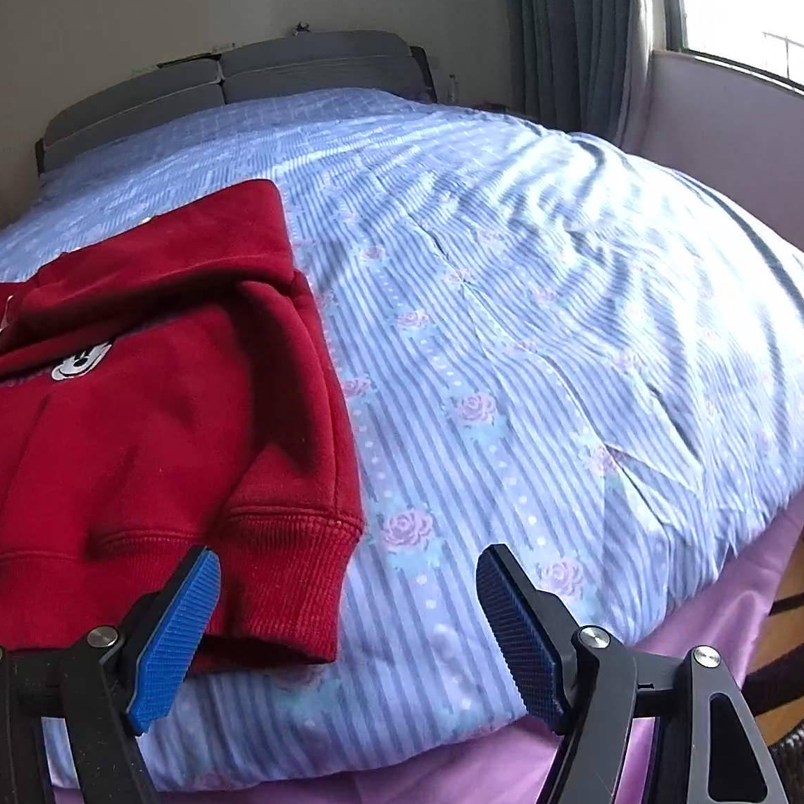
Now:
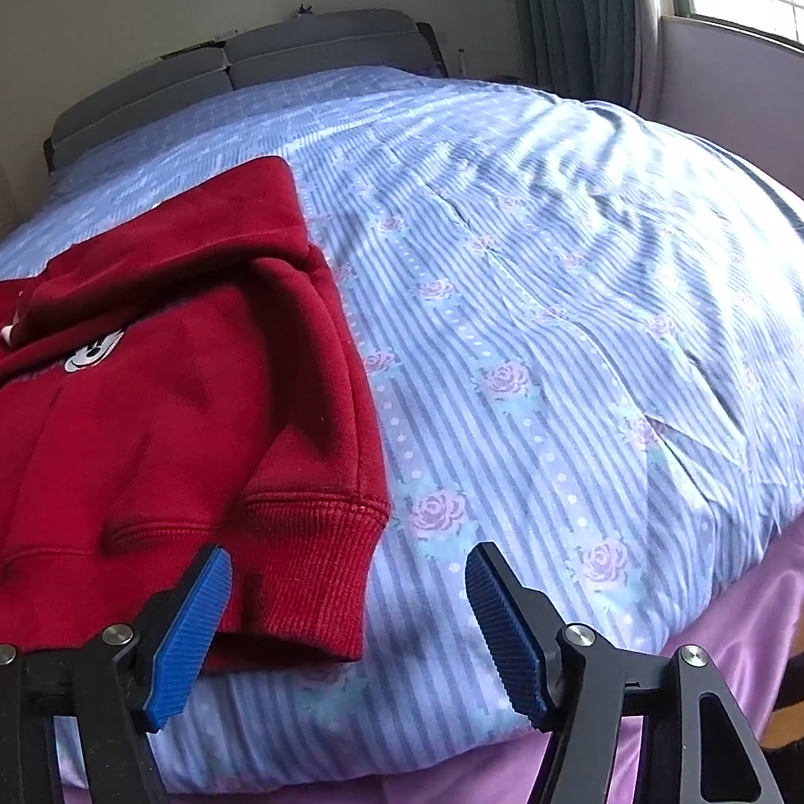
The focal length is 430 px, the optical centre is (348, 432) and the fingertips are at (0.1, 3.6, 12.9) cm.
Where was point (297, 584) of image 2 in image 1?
[278, 590]
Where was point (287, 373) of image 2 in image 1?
[270, 394]
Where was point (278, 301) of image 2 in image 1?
[263, 325]
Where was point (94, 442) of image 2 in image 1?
[82, 450]
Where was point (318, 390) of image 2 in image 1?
[300, 412]
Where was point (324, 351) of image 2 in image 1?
[305, 375]
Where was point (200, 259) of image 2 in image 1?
[189, 279]
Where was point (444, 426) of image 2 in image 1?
[415, 449]
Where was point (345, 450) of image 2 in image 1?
[324, 469]
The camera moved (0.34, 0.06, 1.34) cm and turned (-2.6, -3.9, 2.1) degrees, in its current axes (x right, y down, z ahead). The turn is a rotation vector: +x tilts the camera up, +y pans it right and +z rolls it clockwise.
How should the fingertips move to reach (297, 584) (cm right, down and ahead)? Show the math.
Match in image 1: (278, 590)
Lens distortion: too large to triangulate
Depth ≈ 12.5 cm
Right of the camera ≈ -1.5 cm
Down from the camera ≈ 4.6 cm
From the fingertips = (right, down, depth) - fingertips = (-1.5, 4.6, 12.5) - (0.1, 3.6, 12.9) = (-1.6, 1.0, -0.4) cm
If I closed now, would that point be between the fingertips? yes
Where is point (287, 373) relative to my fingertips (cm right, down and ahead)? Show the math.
Match in image 1: (270, 394)
Lens distortion: small
With the camera's turn undone = (270, 394) rotated by (2.6, 3.9, -2.1) degrees = (298, 377)
Disparity in x = 298 - 287 = 11 px
Pixels from centre = 298 - 348 = -50 px
Depth = (focal length · move right - pixels from centre · move ahead) / disparity = (430 · 0.34 - (-50) · 1.34) / 11 = (146.2 - (-67)) / 11 = 213.2 / 11 = 19.4 cm
Right of the camera = (x - centre x) · depth / focal length = (287 - 348) · 19.4 / 430 = -2.8 cm
Down from the camera = (y - centre y) · depth / focal length = (373 - 432) · 19.4 / 430 = -2.7 cm
From the fingertips = (right, down, depth) - fingertips = (-2.8, -2.7, 19.4) - (0.1, 3.6, 12.9) = (-2.9, -6.3, 6.5) cm
If I closed now, would that point be between the fingertips? no
